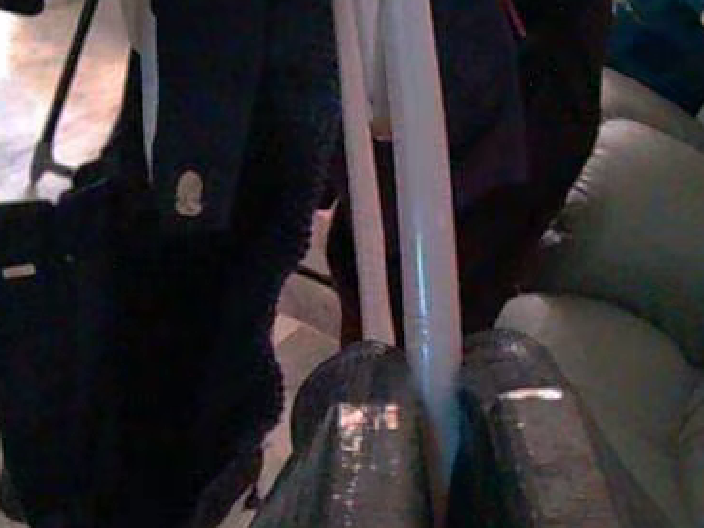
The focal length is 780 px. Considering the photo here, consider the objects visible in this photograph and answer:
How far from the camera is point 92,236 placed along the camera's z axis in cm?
26.5

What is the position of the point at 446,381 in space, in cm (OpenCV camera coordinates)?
(1.0, 1.3, 8.4)

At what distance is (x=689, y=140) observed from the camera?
0.937 meters

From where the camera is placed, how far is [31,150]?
1.252 metres

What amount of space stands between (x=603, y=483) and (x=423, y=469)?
16 mm

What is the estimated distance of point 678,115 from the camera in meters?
0.980

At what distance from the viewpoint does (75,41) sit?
3.787 ft

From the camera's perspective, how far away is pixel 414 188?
92mm

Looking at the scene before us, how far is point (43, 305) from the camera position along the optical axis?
0.262 metres

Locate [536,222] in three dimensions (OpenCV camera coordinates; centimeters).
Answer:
(13.9, -3.1, 58.3)

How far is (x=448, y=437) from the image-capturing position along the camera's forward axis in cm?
8.2

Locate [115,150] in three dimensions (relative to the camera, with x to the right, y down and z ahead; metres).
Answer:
(-0.082, -0.039, 0.271)

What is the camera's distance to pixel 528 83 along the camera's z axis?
56.0 centimetres
